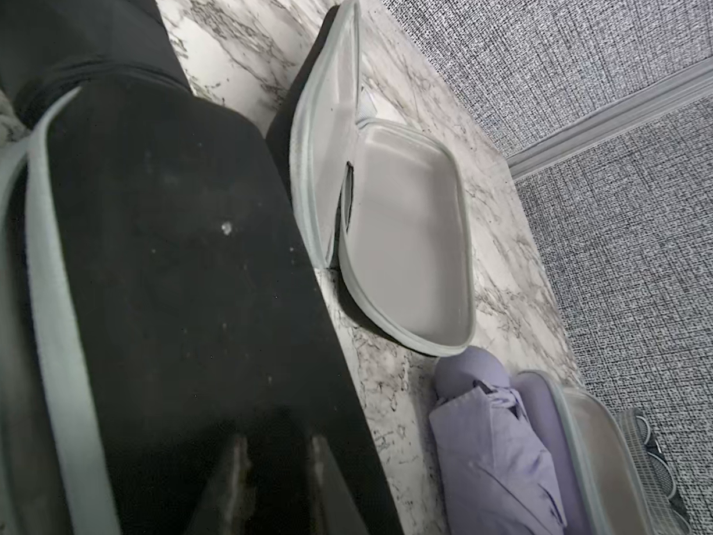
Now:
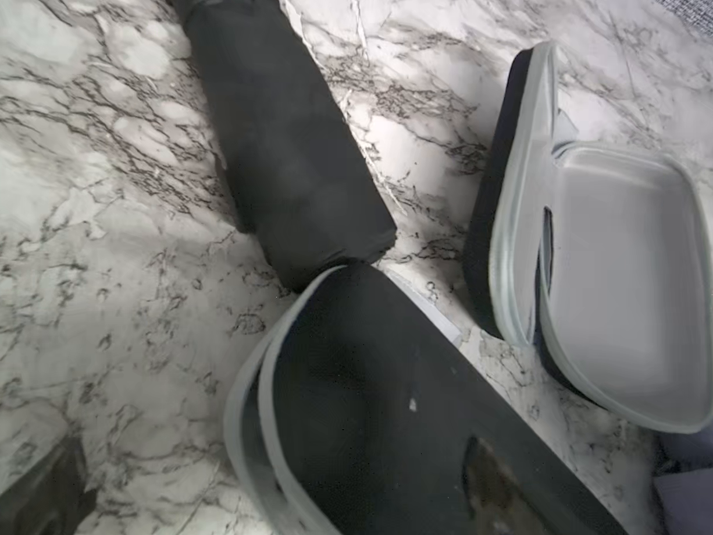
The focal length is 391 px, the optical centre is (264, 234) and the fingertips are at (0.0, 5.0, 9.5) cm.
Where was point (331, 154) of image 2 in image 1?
out of view
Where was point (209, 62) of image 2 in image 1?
out of view
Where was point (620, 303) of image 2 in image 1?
[404, 258]
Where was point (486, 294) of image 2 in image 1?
[286, 169]
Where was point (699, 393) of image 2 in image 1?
[463, 323]
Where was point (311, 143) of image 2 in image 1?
out of view
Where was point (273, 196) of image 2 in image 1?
out of view
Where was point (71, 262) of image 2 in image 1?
out of view
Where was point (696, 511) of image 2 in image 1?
[461, 433]
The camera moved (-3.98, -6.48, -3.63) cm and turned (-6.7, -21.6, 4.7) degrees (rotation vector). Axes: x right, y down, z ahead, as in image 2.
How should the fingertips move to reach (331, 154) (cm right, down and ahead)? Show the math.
In image 1: out of view, so can't triangulate
Depth ≈ 16.6 cm
Right of the camera ≈ 2.8 cm
Down from the camera ≈ -3.2 cm
From the fingertips = (right, down, depth) - fingertips = (2.8, -3.2, 16.6) - (0.0, 5.0, 9.5) = (2.8, -8.2, 7.1) cm
Is that point where the fingertips would close? no
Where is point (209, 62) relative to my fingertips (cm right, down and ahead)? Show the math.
In image 1: out of view, so can't triangulate
Depth ≈ 17.8 cm
Right of the camera ≈ -2.6 cm
Down from the camera ≈ -7.4 cm
From the fingertips = (right, down, depth) - fingertips = (-2.6, -7.4, 17.8) - (0.0, 5.0, 9.5) = (-2.6, -12.4, 8.3) cm
Is that point where the fingertips would close? no
